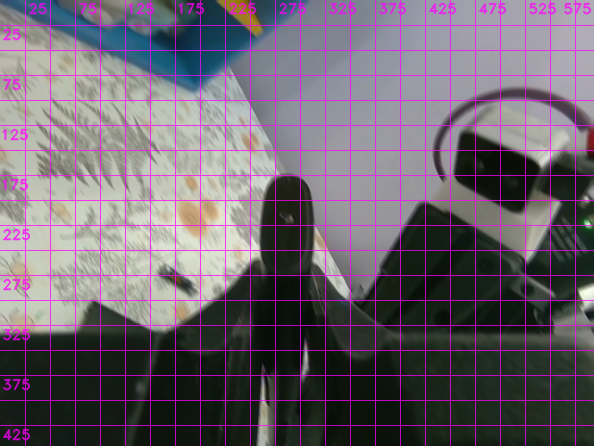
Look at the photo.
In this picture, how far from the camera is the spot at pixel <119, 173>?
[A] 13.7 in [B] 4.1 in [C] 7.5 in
A
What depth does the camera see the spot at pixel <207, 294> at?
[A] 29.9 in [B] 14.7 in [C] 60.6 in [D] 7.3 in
B
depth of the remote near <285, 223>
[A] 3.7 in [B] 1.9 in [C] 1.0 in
A
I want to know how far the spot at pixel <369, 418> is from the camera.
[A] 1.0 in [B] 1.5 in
B
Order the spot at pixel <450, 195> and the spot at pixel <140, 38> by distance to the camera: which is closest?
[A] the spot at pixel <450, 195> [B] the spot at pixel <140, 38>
A
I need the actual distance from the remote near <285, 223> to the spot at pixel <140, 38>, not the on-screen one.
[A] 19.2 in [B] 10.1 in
A
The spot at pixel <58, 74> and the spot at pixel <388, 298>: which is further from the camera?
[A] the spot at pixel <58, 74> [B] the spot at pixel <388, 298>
A
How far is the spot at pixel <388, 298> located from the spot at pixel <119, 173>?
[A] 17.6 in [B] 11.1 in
B
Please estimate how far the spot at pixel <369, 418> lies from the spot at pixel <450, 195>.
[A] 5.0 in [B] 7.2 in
B
